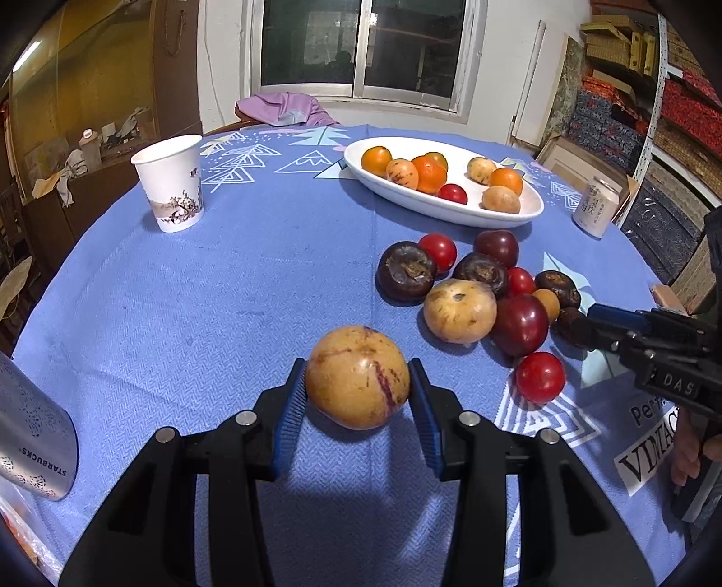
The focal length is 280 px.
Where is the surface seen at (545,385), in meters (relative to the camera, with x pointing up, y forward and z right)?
(-0.048, 0.119, 0.102)

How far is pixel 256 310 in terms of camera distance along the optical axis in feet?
0.561

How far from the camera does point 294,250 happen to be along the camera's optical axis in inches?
8.49

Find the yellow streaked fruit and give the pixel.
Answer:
[358,378]

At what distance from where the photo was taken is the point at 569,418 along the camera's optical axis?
127mm

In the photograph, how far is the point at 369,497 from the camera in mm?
101

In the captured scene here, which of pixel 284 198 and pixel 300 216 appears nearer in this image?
pixel 300 216

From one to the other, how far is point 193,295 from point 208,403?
85 millimetres

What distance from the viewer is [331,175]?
0.325 meters

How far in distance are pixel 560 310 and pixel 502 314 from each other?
0.236 ft

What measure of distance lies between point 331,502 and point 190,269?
0.190 m

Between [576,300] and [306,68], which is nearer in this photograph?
[576,300]

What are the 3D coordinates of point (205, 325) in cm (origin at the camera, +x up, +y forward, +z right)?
(-1.8, 15.7, -9.6)

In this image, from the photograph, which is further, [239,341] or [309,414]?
[239,341]

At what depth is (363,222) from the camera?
9.90 inches

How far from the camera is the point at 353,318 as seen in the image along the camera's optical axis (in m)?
0.174

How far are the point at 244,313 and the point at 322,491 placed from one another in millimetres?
116

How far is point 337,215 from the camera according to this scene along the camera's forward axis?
25.8 centimetres
